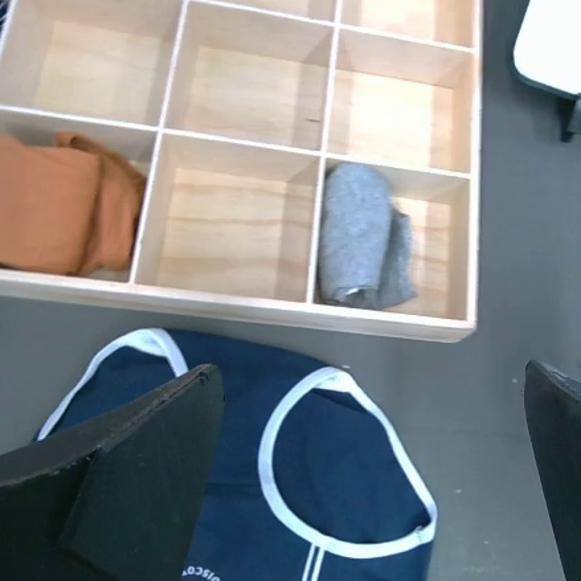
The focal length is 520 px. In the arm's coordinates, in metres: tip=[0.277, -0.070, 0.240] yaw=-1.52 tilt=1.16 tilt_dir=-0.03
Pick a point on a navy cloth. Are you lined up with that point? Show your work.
Navy cloth: at (336, 494)
Going straight down, the gripper lands at: (316, 423)
Offset right in the image: about 0.016 m
Offset up in the image: about -0.047 m
Image right, in the arm's axes = (cos(yaw), sin(yaw)) = (cos(-1.52), sin(-1.52)) = (0.051, -0.999)
Image up, in the arm's axes = (-sin(yaw), cos(yaw)) = (0.999, 0.051)
Move = offset right * image right + offset up * image up = 0.016 * (0.051, -0.999) + (-0.047) * (0.999, 0.051) = (-0.046, -0.018) m
New position = tip + move = (0.277, -0.070) + (-0.046, -0.018) = (0.231, -0.088) m
Length of the move = sqrt((-0.046)^2 + (-0.018)^2) = 0.049 m
Lined up (within 0.02 m)? 0.049 >= 0.02, so no
